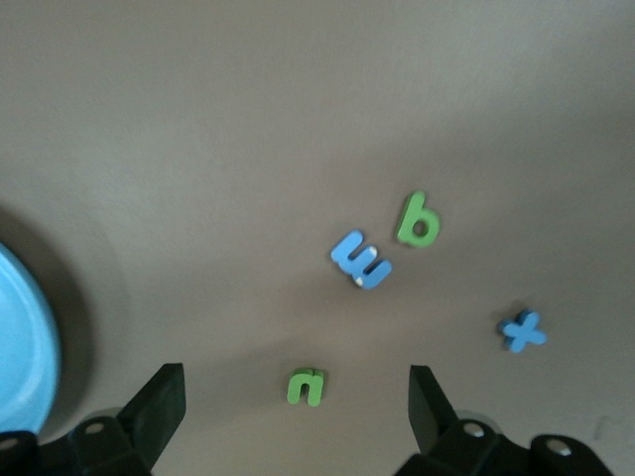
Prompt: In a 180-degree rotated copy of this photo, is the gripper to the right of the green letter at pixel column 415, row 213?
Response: yes

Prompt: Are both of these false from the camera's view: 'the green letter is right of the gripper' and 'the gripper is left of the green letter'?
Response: no

